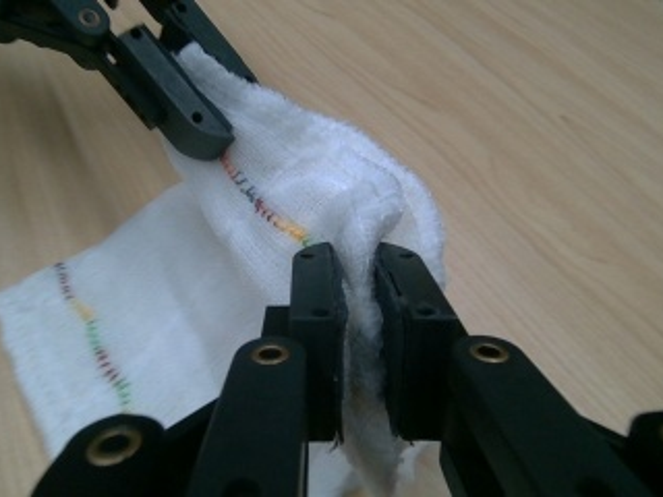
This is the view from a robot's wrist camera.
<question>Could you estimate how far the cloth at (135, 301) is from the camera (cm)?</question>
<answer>18.3</answer>
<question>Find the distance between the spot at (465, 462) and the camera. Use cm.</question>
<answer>6.9</answer>
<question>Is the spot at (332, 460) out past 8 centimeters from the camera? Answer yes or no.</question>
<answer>yes</answer>
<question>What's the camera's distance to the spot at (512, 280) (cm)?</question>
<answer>20.2</answer>
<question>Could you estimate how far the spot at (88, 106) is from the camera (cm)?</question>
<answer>24.8</answer>
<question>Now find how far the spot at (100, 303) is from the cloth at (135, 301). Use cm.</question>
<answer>1.4</answer>
